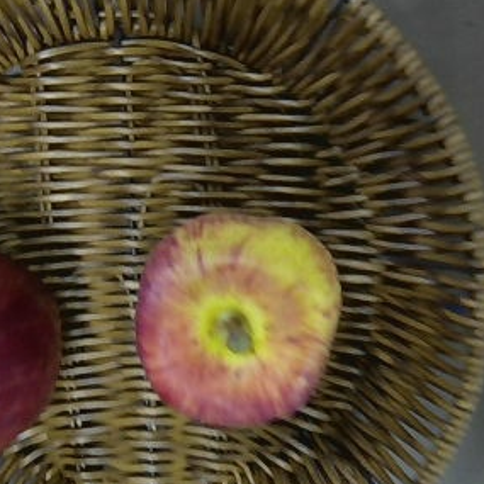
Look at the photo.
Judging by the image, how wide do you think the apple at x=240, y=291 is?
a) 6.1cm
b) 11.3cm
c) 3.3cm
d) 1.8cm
a)
